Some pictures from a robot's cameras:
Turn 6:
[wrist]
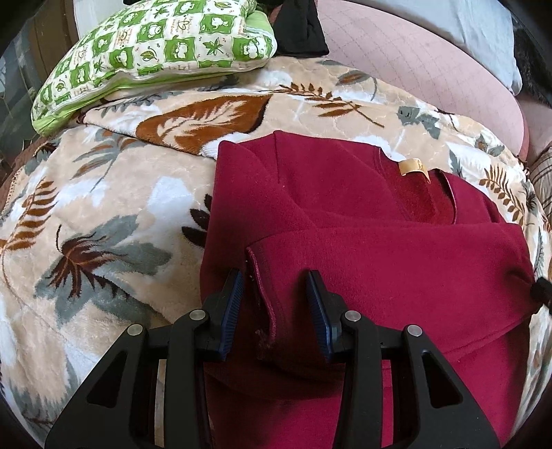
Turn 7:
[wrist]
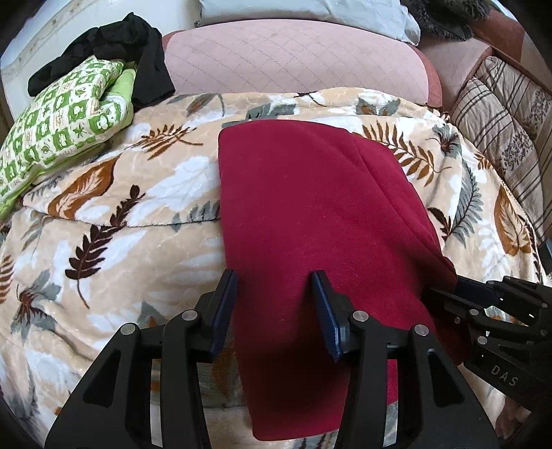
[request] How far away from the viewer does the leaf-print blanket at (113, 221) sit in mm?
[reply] approx. 205 millimeters
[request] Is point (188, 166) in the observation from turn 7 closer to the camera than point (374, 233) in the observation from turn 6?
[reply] no
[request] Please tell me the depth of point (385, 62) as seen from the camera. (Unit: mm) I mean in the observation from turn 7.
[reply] approx. 324 millimeters
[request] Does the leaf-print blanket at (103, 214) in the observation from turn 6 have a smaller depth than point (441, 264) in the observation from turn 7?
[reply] no
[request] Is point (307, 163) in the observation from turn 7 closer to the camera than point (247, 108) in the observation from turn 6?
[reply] yes
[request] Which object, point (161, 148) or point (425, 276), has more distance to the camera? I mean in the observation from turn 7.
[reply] point (161, 148)
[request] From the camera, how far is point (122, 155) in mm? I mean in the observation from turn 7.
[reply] approx. 262 millimeters
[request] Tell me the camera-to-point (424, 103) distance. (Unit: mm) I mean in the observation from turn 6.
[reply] approx. 266 millimeters
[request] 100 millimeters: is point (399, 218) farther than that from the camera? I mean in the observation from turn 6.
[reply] yes
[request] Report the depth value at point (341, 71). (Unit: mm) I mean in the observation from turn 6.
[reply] approx. 258 millimeters
